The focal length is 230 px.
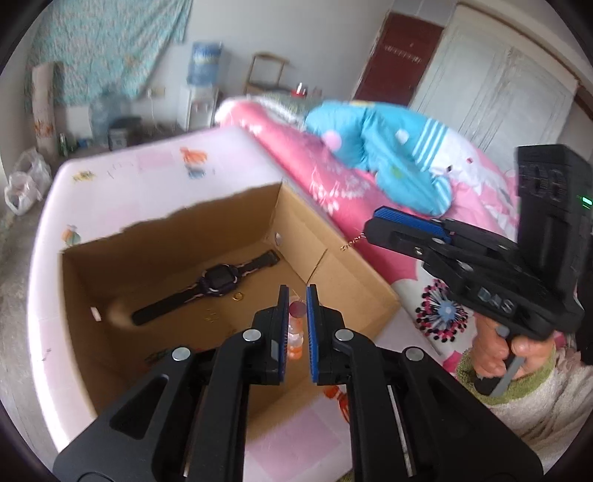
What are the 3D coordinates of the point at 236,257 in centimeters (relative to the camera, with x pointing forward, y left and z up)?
(33.9, 9.5, -3.1)

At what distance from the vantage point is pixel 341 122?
54.9 cm

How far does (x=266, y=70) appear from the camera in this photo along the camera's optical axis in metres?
1.757

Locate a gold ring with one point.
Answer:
(238,296)

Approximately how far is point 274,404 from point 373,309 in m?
0.162

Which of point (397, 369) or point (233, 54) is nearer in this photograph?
point (397, 369)

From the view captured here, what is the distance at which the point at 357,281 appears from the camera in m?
0.264

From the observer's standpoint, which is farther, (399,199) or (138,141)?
(138,141)

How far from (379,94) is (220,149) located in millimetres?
2808

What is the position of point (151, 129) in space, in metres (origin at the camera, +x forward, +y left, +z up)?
(1.435, 1.207, 0.875)

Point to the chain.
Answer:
[352, 242]

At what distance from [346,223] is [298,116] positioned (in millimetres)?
467

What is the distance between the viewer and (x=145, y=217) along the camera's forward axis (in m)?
0.334

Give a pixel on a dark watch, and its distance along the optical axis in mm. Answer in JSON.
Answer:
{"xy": [218, 286], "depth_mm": 283}

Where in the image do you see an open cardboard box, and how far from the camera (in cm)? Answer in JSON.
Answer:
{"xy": [111, 267], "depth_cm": 19.5}

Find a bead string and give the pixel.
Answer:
[296, 326]

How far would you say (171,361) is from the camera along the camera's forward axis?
6.0 centimetres

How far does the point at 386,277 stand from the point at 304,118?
579mm

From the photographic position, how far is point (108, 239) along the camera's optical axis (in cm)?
17.3

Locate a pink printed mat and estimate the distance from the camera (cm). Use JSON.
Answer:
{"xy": [148, 162], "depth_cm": 43.4}

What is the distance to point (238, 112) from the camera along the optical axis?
692 mm

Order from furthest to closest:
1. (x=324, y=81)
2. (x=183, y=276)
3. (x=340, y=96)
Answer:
(x=340, y=96) → (x=324, y=81) → (x=183, y=276)

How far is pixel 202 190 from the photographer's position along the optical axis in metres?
0.423
